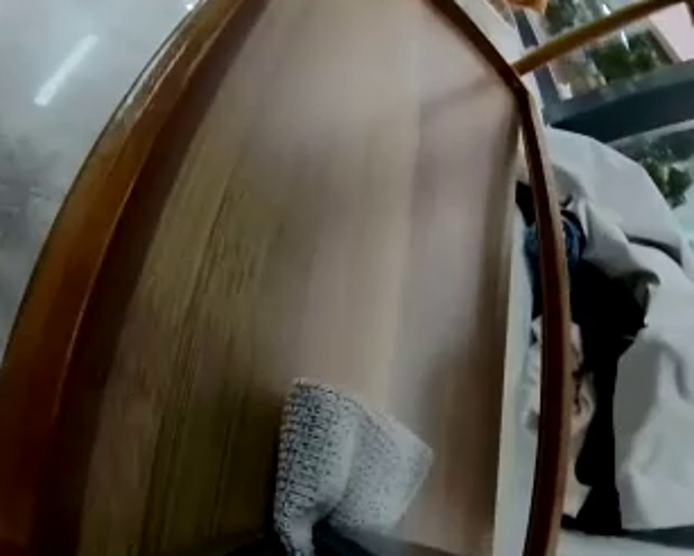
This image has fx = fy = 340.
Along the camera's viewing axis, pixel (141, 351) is 0.071 m out.
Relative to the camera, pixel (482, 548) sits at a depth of 0.187 m.
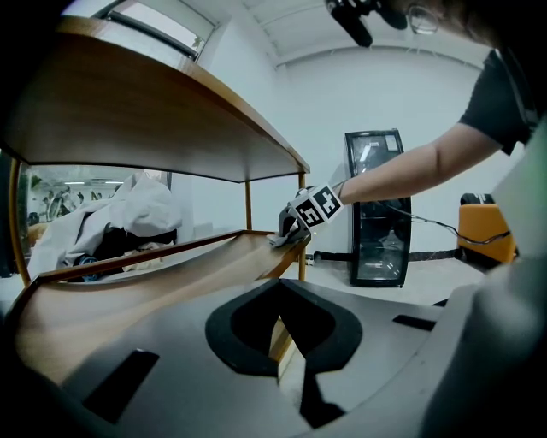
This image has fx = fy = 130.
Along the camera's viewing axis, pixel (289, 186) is 1.162 m out.
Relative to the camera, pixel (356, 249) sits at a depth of 0.720 m.
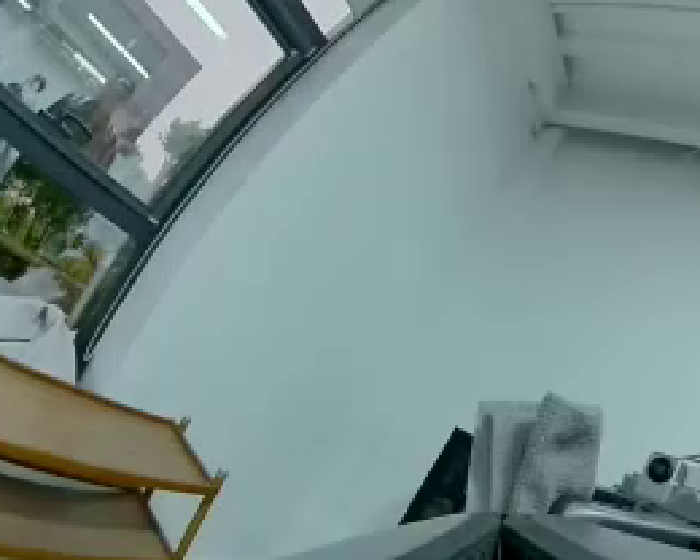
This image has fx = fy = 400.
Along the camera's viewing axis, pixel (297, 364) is 1.433 m out.
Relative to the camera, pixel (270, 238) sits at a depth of 1.249 m.
